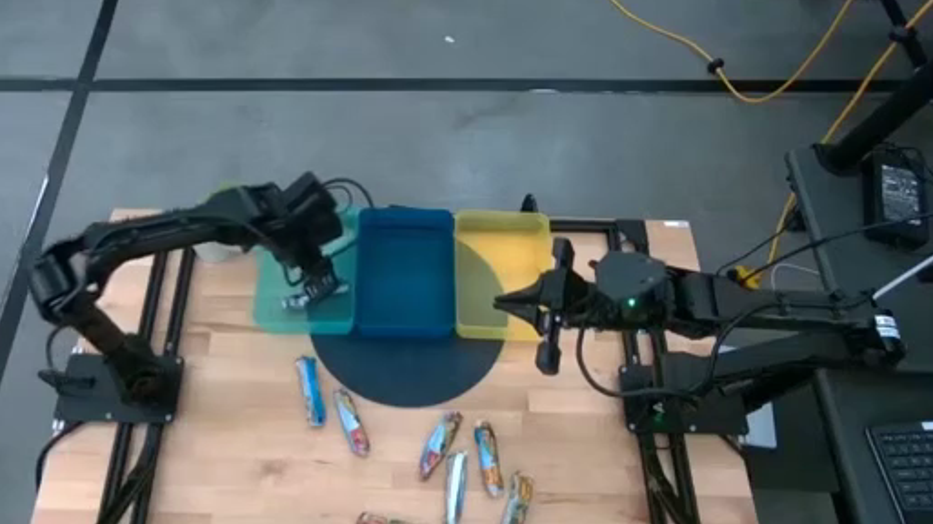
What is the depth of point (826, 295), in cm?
68.5
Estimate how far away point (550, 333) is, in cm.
76.3
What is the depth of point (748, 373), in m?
0.845
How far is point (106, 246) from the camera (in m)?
0.678
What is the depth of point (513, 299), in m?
0.812
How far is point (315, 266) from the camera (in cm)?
94.9
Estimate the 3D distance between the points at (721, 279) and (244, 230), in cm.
60.2
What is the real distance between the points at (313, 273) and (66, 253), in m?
0.347
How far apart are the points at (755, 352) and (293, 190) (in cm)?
70.3
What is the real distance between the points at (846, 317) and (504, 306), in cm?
39.7
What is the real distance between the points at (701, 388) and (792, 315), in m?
0.247
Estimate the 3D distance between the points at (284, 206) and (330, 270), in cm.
13.8
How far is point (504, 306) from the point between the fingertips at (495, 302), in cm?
2.1
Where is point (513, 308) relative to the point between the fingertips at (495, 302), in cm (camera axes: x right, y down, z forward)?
2.0, 0.8, -2.8
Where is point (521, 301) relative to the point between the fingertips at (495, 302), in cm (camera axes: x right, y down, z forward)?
3.5, -0.2, -0.8
